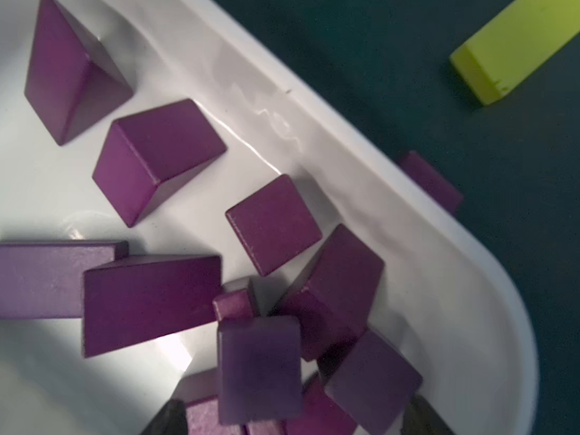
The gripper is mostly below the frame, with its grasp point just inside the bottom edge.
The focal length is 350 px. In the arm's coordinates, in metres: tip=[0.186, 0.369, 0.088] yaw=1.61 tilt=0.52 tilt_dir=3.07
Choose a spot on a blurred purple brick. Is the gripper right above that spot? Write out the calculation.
Blurred purple brick: pixel (259, 368)
Going straight down, the gripper lands at: (282, 380)
Gap right in the image ~ -0.009 m
Gap up in the image ~ 0.004 m
Image right, in the arm's axes = (cos(yaw), sin(yaw)) = (cos(1.61), sin(1.61)) = (-0.039, 0.999)
Image up, in the arm's axes = (-sin(yaw), cos(yaw)) = (-0.999, -0.039)
Move = gap right * image right + gap up * image up = -0.009 * (-0.039, 0.999) + 0.004 * (-0.999, -0.039) = (-0.004, -0.009) m
New position = tip + move = (0.186, 0.369) + (-0.004, -0.009) = (0.182, 0.360) m
Length of the move = sqrt((-0.004)**2 + (-0.009)**2) = 0.010 m
Lined up (within 0.02 m)? 0.010 < 0.02, so yes
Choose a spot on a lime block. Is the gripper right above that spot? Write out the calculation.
Lime block: pixel (525, 31)
Going straight down, the gripper lands at: (282, 380)
Gap right in the image ~ 0.114 m
Gap up in the image ~ 0.139 m
Image right, in the arm's axes = (cos(yaw), sin(yaw)) = (cos(1.61), sin(1.61)) = (-0.039, 0.999)
Image up, in the arm's axes = (-sin(yaw), cos(yaw)) = (-0.999, -0.039)
Move = gap right * image right + gap up * image up = 0.114 * (-0.039, 0.999) + 0.139 * (-0.999, -0.039) = (-0.143, 0.108) m
New position = tip + move = (0.186, 0.369) + (-0.143, 0.108) = (0.043, 0.477) m
Length of the move = sqrt((-0.143)**2 + 0.108**2) = 0.179 m
Lined up (within 0.02 m)? 0.179 >= 0.02, so no
